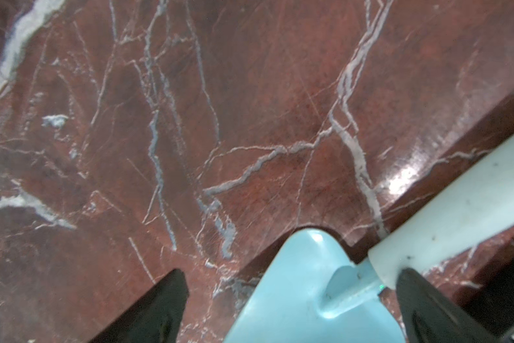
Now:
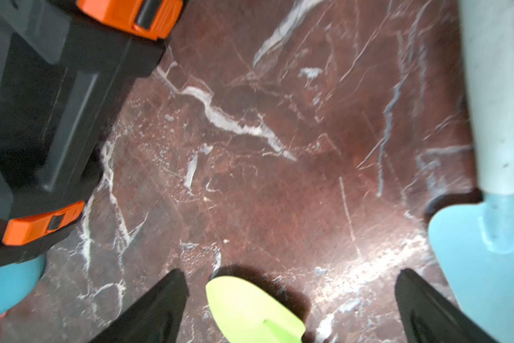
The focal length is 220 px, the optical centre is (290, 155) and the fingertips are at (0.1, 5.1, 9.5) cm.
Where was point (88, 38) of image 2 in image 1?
out of view
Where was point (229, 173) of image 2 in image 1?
[5, 259]
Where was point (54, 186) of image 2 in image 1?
out of view
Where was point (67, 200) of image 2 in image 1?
out of view
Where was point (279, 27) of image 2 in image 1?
out of view
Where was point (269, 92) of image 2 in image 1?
[16, 150]
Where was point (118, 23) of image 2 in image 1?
out of view
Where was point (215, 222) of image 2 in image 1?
[11, 323]
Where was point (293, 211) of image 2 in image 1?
[94, 287]
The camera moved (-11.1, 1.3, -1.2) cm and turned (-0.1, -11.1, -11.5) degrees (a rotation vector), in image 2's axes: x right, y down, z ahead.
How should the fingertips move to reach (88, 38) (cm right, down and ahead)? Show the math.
Same point in image 1: out of view, so can't triangulate
Depth by eye ≈ 13.3 cm
Right of the camera ≈ -12.3 cm
Down from the camera ≈ -6.6 cm
Offset = (right, down, depth) − fingertips = (-12.3, -6.6, 13.3) − (0.1, 5.1, 9.5) = (-12.4, -11.7, 3.8) cm
Between the fingers? no
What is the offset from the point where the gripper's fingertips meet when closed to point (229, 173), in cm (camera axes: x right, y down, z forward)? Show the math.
Same point in image 1: (5, 259)
Lens distortion: small
Corrected for the turn = (5, 259) rotated by (0.1, 11.1, 11.5) degrees = (86, 195)
Disparity in x = 86 − 229 = -143 px
Pixels from centre = 86 − 290 = -204 px
Depth = (focal length × move right − pixels from centre × move ahead) / disparity = (220 × (-11.1) − (-204) × (-1.2)) / (-143) = (-2442 − 244.8) / (-143) = -2686.8 / (-143) = 18.8 cm
Right of the camera = (x − centre x) × depth / focal length = (229 − 290) × 18.8 / 220 = -5.2 cm
Down from the camera = (y − centre y) × depth / focal length = (173 − 155) × 18.8 / 220 = 1.5 cm
Offset = (right, down, depth) − fingertips = (-5.2, 1.5, 18.8) − (0.1, 5.1, 9.5) = (-5.3, -3.6, 9.3) cm
Between the fingers? no
